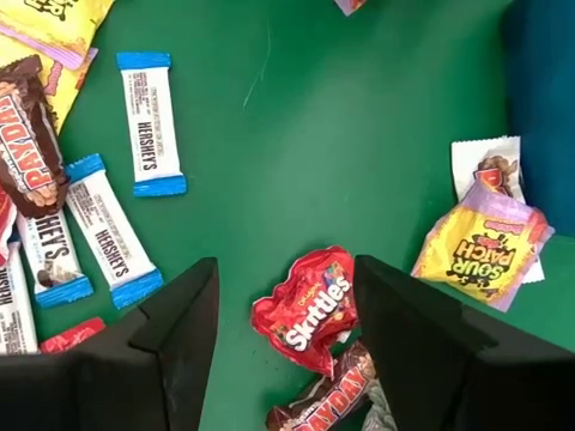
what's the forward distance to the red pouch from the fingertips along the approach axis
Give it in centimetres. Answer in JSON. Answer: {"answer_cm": 11.1}
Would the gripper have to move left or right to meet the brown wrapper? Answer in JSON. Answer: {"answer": "left"}
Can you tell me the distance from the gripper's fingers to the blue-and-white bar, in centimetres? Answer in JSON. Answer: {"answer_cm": 17.5}
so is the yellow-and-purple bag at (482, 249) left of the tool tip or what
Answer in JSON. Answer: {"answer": false}
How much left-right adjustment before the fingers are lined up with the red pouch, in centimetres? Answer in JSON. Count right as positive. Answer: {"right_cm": 3.0}
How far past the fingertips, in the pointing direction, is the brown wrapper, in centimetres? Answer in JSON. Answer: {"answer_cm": 12.5}
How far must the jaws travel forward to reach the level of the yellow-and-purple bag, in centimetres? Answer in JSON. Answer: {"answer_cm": 12.3}
